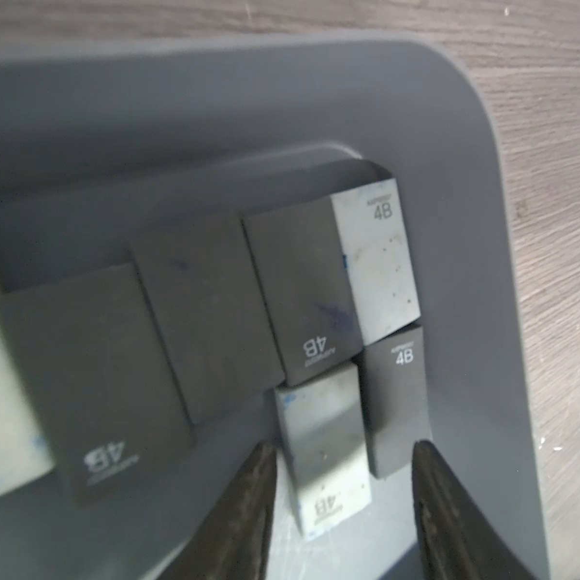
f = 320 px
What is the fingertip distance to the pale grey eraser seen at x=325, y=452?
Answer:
Estimated at 11 millimeters.
